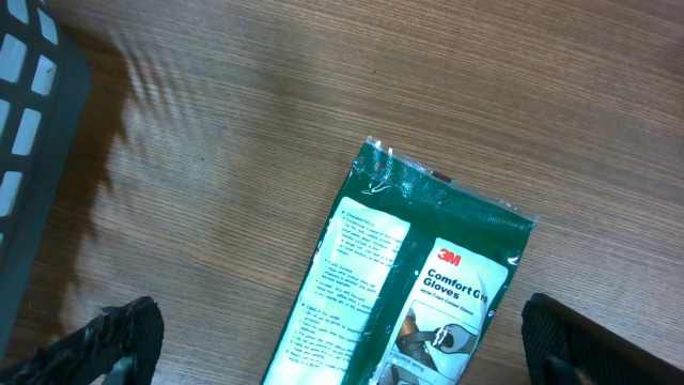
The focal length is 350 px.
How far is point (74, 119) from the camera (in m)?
0.243
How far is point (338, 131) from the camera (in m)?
0.257
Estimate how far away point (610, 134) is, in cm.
26.7
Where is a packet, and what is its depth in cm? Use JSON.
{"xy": [423, 241], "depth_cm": 24.1}
